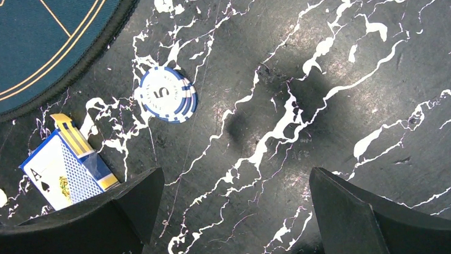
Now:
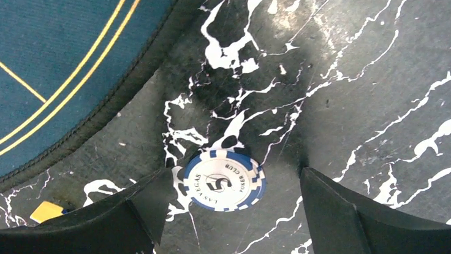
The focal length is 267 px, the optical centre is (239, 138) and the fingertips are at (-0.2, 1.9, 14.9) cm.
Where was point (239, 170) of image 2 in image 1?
[173, 81]
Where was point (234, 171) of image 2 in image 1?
[170, 81]
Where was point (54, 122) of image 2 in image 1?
[73, 50]
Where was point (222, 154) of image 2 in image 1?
[161, 68]
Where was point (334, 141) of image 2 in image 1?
[240, 62]
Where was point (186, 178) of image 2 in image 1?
[141, 87]
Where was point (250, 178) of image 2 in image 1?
[180, 86]
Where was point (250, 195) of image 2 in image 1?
[182, 102]
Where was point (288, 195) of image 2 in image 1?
[215, 112]
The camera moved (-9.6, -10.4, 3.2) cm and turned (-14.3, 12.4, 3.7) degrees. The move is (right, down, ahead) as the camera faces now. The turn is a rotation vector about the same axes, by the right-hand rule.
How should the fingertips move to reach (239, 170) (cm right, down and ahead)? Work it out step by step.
In image 1: (173, 81)
Lens distortion: small
Corrected for the turn = (173, 81) rotated by (14.3, -12.4, -3.7) degrees = (90, 4)
Disparity in y = 4 - 170 = -166 px
Pixels from centre = 4 - 138 = -134 px
Depth = (focal length × move down - pixels from centre × move ahead) / disparity = (267 × (-10.4) - (-134) × 3.2) / (-166) = (-2776.8 - (-428.8)) / (-166) = -2348 / (-166) = 14.1 cm
Right of the camera = (x - centre x) × depth / focal length = (239 - 239) × 14.1 / 267 = 0.0 cm
Down from the camera = (y - centre y) × depth / focal length = (170 - 138) × 14.1 / 267 = 1.7 cm
From the fingertips = (right, down, depth) - fingertips = (0.0, 1.7, 14.1) - (-0.2, 1.9, 14.9) = (0.2, -0.2, -0.8) cm
Between the fingers? yes
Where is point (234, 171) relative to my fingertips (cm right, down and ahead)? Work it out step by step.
In image 1: (170, 81)
Lens distortion: small
Corrected for the turn = (170, 81) rotated by (14.3, -12.4, -3.7) degrees = (86, 4)
Disparity in y = 4 - 171 = -167 px
Pixels from centre = 4 - 138 = -134 px
Depth = (focal length × move down - pixels from centre × move ahead) / disparity = (267 × (-10.4) - (-134) × 3.2) / (-167) = (-2776.8 - (-428.8)) / (-167) = -2348 / (-167) = 14.1 cm
Right of the camera = (x - centre x) × depth / focal length = (234 - 239) × 14.1 / 267 = -0.3 cm
Down from the camera = (y - centre y) × depth / focal length = (171 - 138) × 14.1 / 267 = 1.7 cm
From the fingertips = (right, down, depth) - fingertips = (-0.3, 1.7, 14.1) - (-0.2, 1.9, 14.9) = (-0.1, -0.2, -0.8) cm
Between the fingers? yes
